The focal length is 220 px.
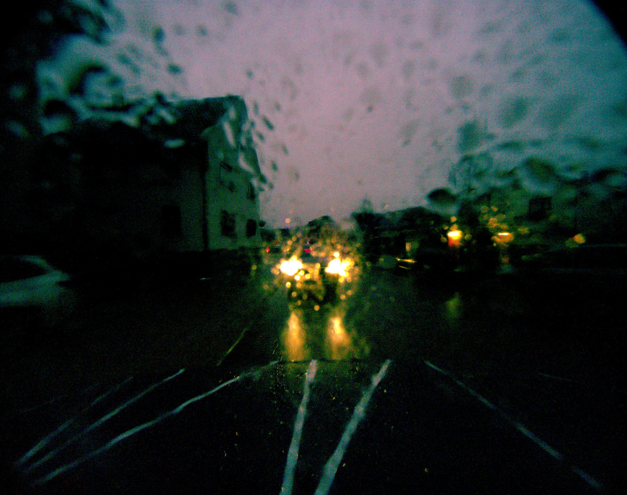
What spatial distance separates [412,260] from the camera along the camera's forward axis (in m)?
12.3

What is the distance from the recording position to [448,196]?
986 cm

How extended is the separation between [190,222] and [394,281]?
10192mm

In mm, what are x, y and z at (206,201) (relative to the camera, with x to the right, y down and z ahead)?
(-5211, -2327, 10638)

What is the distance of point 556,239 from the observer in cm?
2130

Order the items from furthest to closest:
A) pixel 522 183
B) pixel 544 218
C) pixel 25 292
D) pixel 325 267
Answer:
pixel 522 183 > pixel 544 218 > pixel 325 267 > pixel 25 292

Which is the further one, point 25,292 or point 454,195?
point 454,195

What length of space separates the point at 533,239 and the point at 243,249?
28818 millimetres

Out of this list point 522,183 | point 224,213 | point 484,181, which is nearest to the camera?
point 484,181

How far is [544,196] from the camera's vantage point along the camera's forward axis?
22.1 m

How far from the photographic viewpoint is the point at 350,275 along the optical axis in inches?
483

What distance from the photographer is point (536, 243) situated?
2271 cm

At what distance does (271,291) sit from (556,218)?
2857 centimetres

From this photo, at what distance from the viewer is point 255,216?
17472mm

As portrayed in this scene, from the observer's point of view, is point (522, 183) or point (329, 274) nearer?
point (329, 274)

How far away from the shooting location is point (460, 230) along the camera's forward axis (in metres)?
16.4

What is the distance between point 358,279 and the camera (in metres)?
11.0

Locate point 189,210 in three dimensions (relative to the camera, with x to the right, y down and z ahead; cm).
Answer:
(-610, -192, 1075)

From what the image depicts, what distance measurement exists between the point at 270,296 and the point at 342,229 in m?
72.5

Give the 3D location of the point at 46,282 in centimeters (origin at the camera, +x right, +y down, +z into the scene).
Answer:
(-419, 51, 344)

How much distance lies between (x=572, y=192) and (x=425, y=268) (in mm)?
21355

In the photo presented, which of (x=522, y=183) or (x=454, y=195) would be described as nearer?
(x=454, y=195)

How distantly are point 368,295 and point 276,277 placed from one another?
6.21 metres
